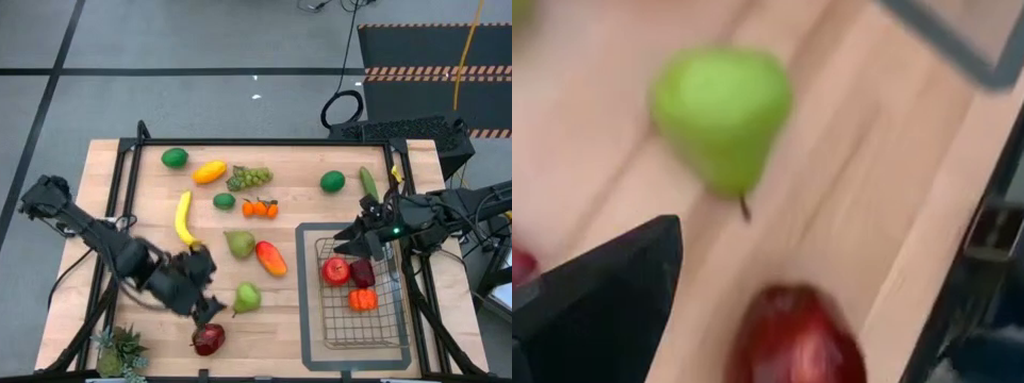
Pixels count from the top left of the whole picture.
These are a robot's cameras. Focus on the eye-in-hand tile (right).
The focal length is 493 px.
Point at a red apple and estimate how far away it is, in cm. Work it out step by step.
Pixel: (795, 358)
Edge pixels: (732, 350), (859, 350)
Apparent size = 859 - 732 = 127 px
Real size ≈ 6.7 cm
Distance from the camera = focal length × real size / apparent size = 493 × 6.7 / 127 = 26.0 cm
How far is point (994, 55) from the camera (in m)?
0.410
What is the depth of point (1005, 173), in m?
0.401
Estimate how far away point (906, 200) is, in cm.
35.9
